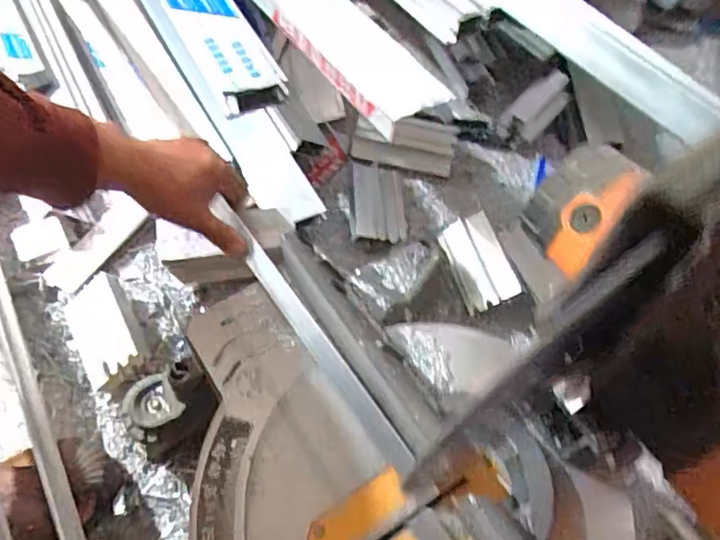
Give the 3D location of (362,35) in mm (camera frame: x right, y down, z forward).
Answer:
(4, -322, 820)

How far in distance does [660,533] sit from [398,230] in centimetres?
40.7

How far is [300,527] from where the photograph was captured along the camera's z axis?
449 mm

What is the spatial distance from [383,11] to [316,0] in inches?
3.55

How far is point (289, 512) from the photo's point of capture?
45.4cm

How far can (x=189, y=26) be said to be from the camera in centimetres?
62.7

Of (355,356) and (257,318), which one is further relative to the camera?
(257,318)

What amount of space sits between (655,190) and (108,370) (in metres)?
0.581

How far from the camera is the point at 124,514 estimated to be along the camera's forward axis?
22.31 inches

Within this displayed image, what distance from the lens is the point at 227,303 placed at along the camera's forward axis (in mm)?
543

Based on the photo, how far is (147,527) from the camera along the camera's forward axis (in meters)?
0.568

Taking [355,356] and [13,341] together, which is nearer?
[355,356]

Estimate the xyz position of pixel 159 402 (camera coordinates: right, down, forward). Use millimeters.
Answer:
(-188, 124, 558)

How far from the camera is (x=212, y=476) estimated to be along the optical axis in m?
0.465

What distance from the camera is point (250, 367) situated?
510mm

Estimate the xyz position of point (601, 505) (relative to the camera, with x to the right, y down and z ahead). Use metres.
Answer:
(0.195, 0.190, 0.482)

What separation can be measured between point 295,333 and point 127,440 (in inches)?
9.05

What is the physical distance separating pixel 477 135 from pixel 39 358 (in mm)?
598

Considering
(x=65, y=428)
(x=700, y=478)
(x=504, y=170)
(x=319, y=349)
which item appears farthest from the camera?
(x=504, y=170)

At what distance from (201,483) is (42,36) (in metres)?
0.734

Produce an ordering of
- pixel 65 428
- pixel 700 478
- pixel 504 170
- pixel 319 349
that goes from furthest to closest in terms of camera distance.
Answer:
1. pixel 504 170
2. pixel 65 428
3. pixel 319 349
4. pixel 700 478

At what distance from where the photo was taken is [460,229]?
2.236ft

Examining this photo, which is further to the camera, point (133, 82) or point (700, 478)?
point (133, 82)
